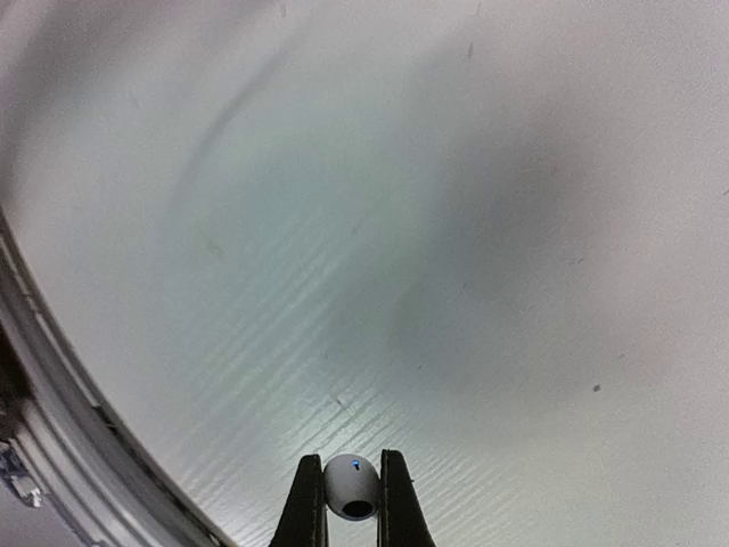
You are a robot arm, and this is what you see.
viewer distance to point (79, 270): 0.165 m
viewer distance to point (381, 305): 0.134 m
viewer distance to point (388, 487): 0.077 m
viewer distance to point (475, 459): 0.131 m
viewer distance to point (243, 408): 0.149 m
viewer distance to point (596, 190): 0.115 m
